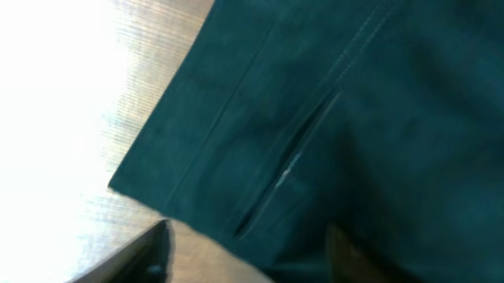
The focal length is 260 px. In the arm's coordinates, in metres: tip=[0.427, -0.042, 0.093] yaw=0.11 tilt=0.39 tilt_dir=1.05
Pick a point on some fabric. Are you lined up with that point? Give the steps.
Fabric: at (326, 121)
Going straight down, the gripper lands at: (218, 166)
Offset right in the image ≈ 0.085 m
Offset up in the image ≈ 0.035 m
Image right, in the arm's axes = (cos(yaw), sin(yaw)) = (cos(0.11), sin(0.11)) = (0.994, 0.110)
Image up, in the arm's axes = (-sin(yaw), cos(yaw)) = (-0.110, 0.994)
Move = offset right · image right + offset up · image up = 0.085 · (0.994, 0.110) + 0.035 · (-0.110, 0.994) = (0.081, 0.044) m
New position = tip + move = (0.427, -0.042) + (0.081, 0.044) = (0.508, 0.002) m
Distance to move = √(0.081² + 0.044²) = 0.092 m
Lined up (within 0.02 m)? 0.092 ≥ 0.02, so no
